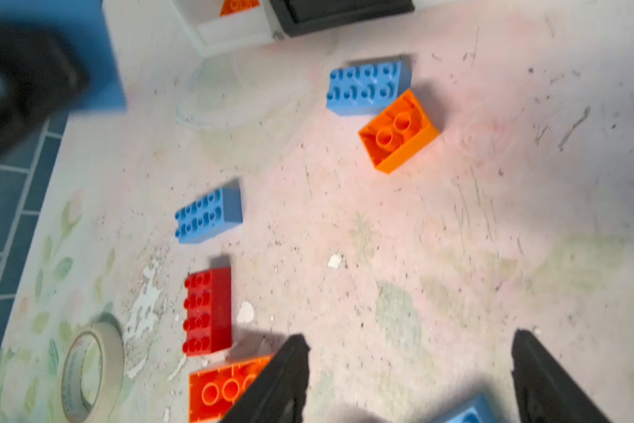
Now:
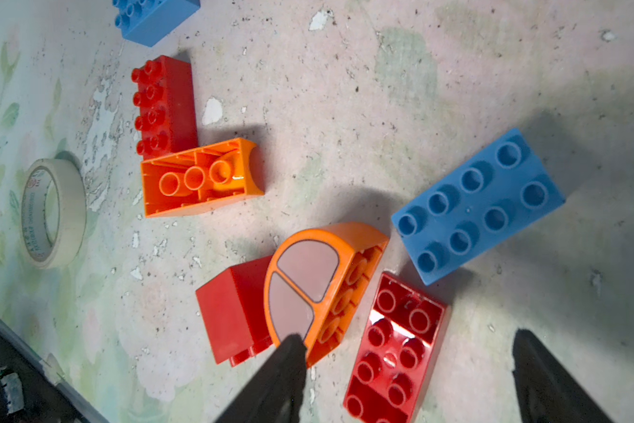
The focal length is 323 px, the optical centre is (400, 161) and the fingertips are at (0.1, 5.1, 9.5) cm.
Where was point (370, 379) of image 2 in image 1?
out of view
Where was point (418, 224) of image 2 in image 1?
out of view
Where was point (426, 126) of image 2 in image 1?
[414, 369]
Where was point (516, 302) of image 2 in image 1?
out of view
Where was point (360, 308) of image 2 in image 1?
out of view
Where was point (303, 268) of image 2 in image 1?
out of view
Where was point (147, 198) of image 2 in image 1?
[191, 406]
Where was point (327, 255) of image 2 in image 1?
out of view
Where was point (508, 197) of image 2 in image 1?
out of view
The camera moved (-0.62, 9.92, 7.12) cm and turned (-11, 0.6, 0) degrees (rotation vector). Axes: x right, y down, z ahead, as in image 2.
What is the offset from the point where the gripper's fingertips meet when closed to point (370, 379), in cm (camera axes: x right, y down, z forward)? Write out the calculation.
Match in image 1: out of view, so can't triangulate
Depth by eye ≈ 14.1 cm
Right of the camera ≈ -1.3 cm
Down from the camera ≈ 8.9 cm
From the fingertips = (right, down, depth) − fingertips = (-1.3, 8.9, 14.1) − (0.1, 5.1, 9.5) = (-1.4, 3.8, 4.6) cm
Between the fingers? no
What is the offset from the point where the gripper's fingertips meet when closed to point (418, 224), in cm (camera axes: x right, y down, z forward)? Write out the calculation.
Match in image 1: out of view, so can't triangulate
Depth by eye ≈ 13.2 cm
Right of the camera ≈ 0.7 cm
Down from the camera ≈ 2.4 cm
From the fingertips = (right, down, depth) − fingertips = (0.7, 2.4, 13.2) − (0.1, 5.1, 9.5) = (0.6, -2.7, 3.7) cm
Between the fingers? no
